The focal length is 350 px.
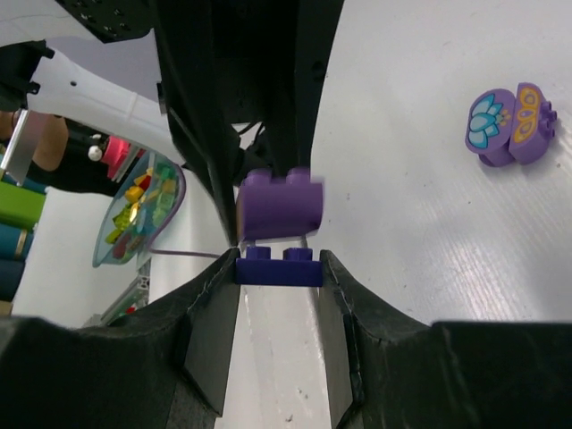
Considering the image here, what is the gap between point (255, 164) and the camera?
0.56 meters

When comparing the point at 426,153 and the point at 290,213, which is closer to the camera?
the point at 290,213

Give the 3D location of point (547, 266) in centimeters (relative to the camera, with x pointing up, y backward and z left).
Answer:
(-4.2, -26.9, -19.7)

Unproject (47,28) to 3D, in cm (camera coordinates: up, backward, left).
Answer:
(14.6, -27.5, 19.4)

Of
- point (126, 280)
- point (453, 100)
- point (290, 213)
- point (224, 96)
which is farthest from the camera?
point (126, 280)

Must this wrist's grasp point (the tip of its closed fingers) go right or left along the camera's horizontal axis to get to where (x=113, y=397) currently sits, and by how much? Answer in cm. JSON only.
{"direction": "left", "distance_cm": 2.1}

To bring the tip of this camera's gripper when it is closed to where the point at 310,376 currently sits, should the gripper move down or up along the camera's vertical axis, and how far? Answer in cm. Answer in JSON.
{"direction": "down", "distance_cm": 17.2}

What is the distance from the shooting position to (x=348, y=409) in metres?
0.07

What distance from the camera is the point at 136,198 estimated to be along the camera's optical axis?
0.93m

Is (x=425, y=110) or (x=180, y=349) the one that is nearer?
(x=180, y=349)

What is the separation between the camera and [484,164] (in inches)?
12.91

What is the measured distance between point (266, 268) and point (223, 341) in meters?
0.03

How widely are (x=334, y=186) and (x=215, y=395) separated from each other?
0.40 m

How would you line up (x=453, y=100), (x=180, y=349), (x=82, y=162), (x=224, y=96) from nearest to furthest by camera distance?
(x=180, y=349) → (x=224, y=96) → (x=453, y=100) → (x=82, y=162)

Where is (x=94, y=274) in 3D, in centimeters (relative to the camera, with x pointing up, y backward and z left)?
(-23.6, -132.4, 75.6)

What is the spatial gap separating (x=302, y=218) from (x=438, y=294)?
24.5 centimetres

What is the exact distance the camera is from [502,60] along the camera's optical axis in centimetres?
34.7

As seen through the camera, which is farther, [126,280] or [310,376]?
[126,280]

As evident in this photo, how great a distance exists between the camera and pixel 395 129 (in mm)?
428

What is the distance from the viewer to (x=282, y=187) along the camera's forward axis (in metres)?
0.13

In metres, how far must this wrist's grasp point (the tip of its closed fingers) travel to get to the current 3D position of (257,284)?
0.03

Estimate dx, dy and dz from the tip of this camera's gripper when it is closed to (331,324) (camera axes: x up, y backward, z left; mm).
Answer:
(-12, 53, -16)

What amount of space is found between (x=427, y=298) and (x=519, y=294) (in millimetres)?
79

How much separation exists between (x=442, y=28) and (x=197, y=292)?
0.45 meters

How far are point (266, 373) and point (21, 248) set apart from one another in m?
2.15

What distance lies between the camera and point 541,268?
27.2 cm

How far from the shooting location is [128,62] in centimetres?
68.9
